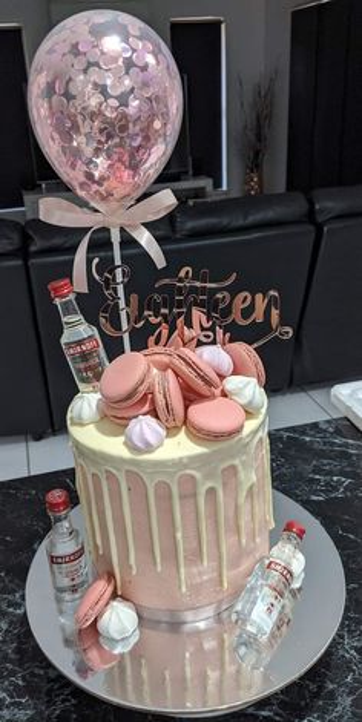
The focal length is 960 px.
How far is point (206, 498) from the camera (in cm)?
67.0
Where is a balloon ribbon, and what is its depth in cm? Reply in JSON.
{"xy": [109, 221], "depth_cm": 72.4}
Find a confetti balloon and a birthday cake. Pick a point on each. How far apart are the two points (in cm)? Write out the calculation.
Confetti balloon: at (105, 106), depth ≈ 66.7 cm
Birthday cake: at (175, 477), depth ≈ 65.5 cm
Difference in the image plane ≈ 26.2 cm
Depth difference = 66.7 - 65.5 = 1.2 cm
Straight-line distance = √(difference in the image plane² + depth difference²) = √(26.2² + 1.2²) = 26.2 cm
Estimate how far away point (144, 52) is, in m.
0.669
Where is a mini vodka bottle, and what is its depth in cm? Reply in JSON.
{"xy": [270, 598], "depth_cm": 68.2}
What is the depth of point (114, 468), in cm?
66.1
